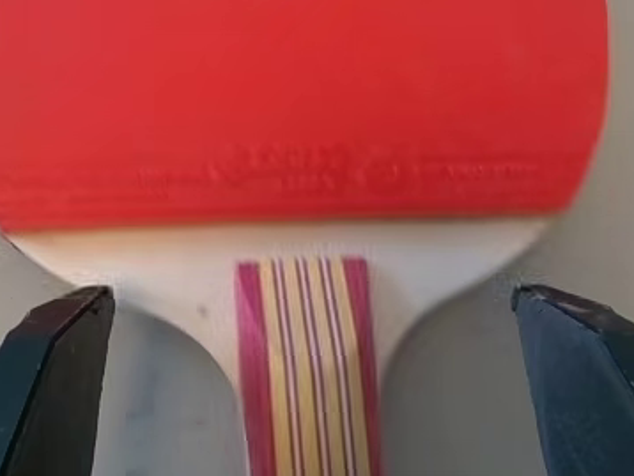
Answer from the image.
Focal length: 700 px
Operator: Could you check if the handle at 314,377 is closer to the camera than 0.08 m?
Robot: No.
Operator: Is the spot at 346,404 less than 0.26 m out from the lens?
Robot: Yes.
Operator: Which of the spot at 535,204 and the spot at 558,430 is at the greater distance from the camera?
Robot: The spot at 535,204.
